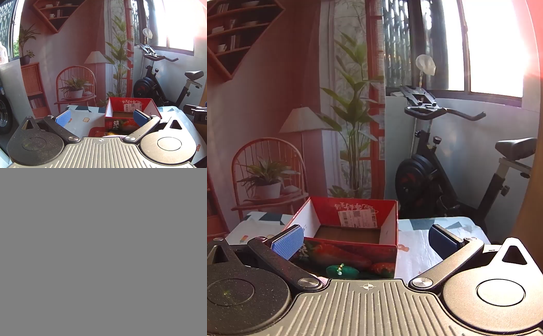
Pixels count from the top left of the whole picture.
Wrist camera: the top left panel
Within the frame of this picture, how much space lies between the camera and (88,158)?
43 millimetres

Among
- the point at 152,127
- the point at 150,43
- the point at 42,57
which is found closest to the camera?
the point at 152,127

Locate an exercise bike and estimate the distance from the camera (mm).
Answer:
(151, 80), 1210 mm

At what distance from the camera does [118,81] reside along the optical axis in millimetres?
1130

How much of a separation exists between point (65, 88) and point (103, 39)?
2.071 feet

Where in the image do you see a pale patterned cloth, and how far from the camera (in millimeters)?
(82, 116), 679 millimeters

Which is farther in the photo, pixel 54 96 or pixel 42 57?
pixel 54 96

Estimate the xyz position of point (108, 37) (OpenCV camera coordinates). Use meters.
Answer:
(0.075, -0.517, 0.917)

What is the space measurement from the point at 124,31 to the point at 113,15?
0.225 metres

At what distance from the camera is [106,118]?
1.544ft

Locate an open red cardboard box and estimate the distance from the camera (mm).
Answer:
[130,103], 658 mm

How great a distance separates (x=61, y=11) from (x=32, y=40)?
15.45 inches

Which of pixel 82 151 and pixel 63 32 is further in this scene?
pixel 63 32

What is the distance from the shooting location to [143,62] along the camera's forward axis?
157.4 cm

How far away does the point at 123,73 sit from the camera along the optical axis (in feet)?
3.693

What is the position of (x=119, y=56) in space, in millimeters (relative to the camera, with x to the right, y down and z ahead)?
(194, -343, 1033)

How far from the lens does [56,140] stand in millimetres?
55

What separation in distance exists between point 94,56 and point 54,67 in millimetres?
405

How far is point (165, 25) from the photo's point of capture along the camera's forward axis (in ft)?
3.613

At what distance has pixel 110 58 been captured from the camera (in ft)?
3.283
